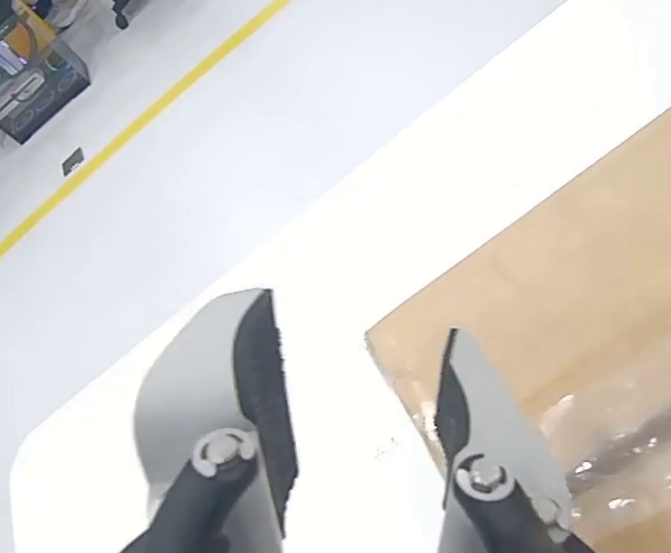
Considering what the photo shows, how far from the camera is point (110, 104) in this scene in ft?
7.623

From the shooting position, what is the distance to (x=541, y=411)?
0.694 ft

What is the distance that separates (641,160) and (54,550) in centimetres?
59.9

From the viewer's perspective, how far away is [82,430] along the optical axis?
57.7 centimetres

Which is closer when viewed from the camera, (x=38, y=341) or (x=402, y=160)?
(x=402, y=160)

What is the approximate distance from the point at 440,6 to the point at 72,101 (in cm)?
173.1

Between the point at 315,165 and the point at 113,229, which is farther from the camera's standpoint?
the point at 113,229

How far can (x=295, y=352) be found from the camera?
498 mm

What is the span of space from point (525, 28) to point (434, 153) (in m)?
1.110

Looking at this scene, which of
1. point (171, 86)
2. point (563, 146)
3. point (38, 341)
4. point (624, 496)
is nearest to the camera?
point (624, 496)

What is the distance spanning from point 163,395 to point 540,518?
0.074 m

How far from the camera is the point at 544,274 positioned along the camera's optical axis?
0.794 ft

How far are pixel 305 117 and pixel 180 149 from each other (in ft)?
1.659

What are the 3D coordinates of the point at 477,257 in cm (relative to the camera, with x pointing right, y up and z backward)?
(7.0, 0.9, -26.3)

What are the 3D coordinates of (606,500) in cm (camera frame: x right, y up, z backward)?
(9.9, -8.1, -18.2)

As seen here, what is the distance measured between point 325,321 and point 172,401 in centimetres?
39.3

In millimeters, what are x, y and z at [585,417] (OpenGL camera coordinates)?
(99, -55, -202)

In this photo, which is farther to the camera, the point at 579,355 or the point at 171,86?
the point at 171,86

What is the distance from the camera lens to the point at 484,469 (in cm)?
9.0

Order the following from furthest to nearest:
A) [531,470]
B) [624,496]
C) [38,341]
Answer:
[38,341], [624,496], [531,470]

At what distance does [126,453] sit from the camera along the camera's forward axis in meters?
0.531

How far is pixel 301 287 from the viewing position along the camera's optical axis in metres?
0.533

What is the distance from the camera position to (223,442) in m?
0.094
